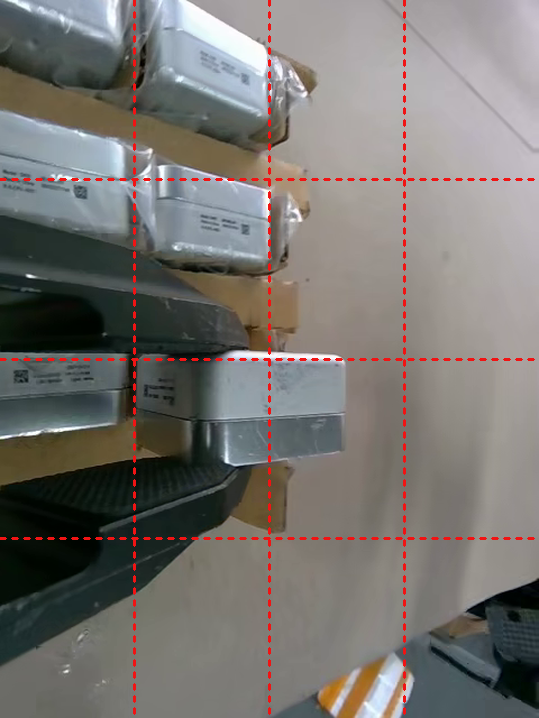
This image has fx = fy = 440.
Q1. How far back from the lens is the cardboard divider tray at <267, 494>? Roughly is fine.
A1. 0.14 m

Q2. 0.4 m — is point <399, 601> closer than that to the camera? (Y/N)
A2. Y

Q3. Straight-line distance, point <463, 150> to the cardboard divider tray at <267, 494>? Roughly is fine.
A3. 0.27 m

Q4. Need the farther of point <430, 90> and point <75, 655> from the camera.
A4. point <430, 90>

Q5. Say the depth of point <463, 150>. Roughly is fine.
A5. 0.29 m

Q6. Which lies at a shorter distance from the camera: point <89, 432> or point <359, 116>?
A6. point <89, 432>

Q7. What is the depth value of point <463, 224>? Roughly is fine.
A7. 0.29 m

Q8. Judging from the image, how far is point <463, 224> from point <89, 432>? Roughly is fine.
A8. 0.28 m

